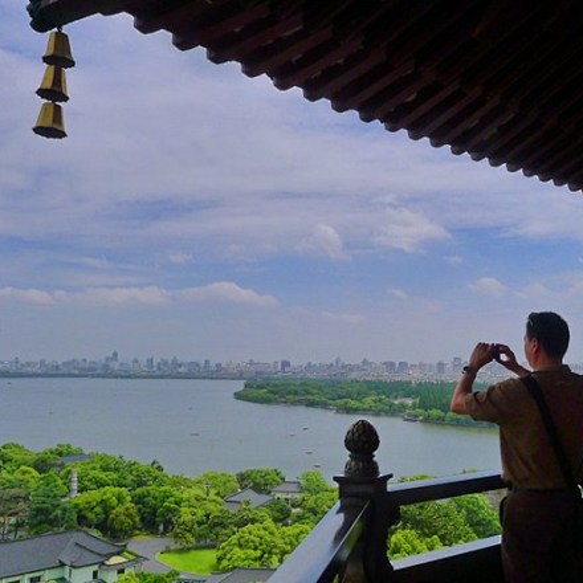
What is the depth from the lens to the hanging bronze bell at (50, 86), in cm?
187.3
